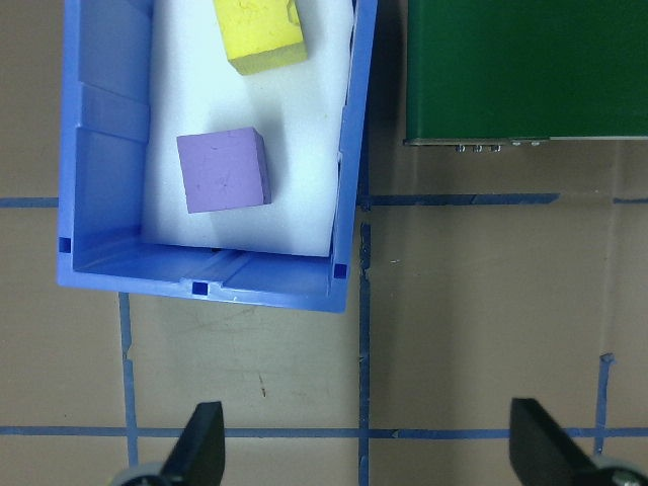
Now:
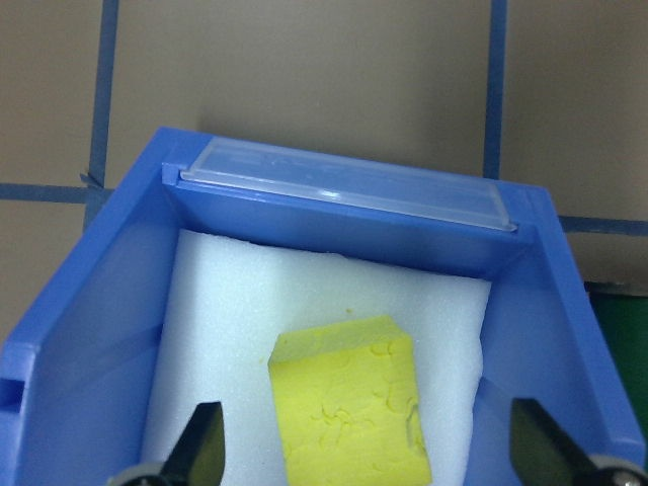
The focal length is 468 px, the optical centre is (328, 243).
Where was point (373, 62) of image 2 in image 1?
out of view
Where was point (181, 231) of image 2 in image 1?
out of view
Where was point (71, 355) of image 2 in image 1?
out of view
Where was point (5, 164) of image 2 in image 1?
out of view
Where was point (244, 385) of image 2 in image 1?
[206, 38]
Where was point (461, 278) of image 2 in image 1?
out of view
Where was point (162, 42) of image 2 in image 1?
out of view
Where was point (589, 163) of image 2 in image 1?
out of view
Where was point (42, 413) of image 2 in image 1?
out of view
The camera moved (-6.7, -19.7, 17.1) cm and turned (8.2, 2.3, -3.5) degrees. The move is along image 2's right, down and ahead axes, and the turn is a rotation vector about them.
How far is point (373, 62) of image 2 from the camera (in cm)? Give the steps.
In image 1: out of view, so can't triangulate
Depth ≈ 28.7 cm
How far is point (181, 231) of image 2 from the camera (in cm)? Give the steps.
In image 1: out of view, so can't triangulate
Depth ≈ 24.8 cm
